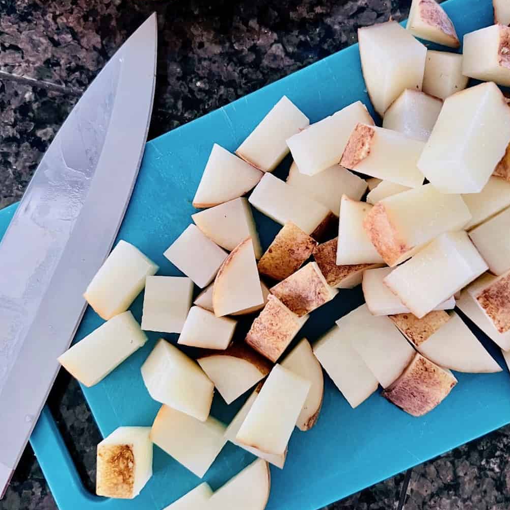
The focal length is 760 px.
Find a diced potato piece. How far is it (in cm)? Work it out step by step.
Pixel: (468, 140)
Opposite edges: (440, 191), (497, 86)
Apparent size = √((497 - 440)² + (191 - 86)²) = 119 px
Real size ≈ 4.3 cm
Distance from the camera = focal length · real size / apparent size = 760 · 4.3 / 119 = 27.5 cm
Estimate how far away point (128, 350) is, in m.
0.308
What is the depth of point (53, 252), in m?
0.309
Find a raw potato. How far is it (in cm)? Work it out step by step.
Pixel: (390, 62)
Opposite edges: (383, 113), (387, 21)
Apparent size = √((387 - 383)² + (113 - 21)²) = 92 px
Real size ≈ 3.6 cm
Distance from the camera = focal length · real size / apparent size = 760 · 3.6 / 92 = 29.7 cm
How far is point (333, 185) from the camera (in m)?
0.301
